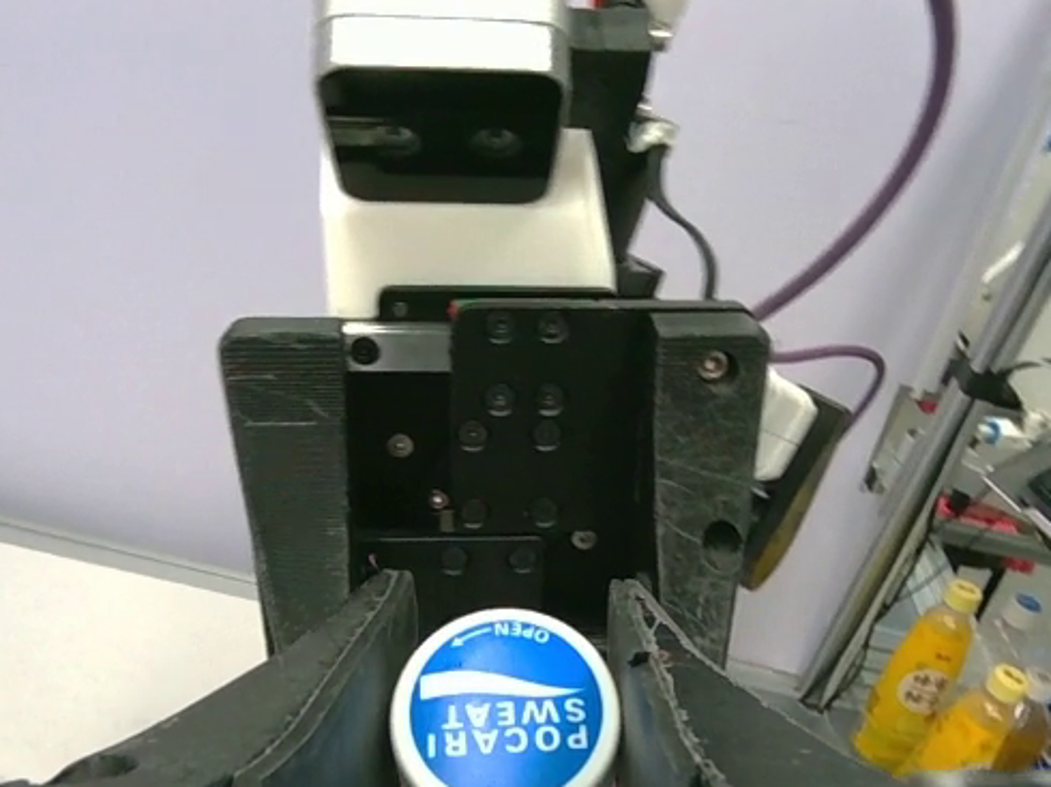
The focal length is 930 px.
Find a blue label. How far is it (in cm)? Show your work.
Pixel: (507, 682)
Edge pixels: (410, 713), (599, 713)
Apparent size = 599 - 410 = 189 px
Actual size ≈ 2.4 cm
Depth = focal length * actual size / apparent size = 930 * 2.4 / 189 = 11.8 cm
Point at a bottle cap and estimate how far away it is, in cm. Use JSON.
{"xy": [1007, 682], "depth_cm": 77.5}
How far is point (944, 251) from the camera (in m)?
0.840
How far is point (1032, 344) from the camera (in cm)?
77.5
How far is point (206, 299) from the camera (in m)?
0.870
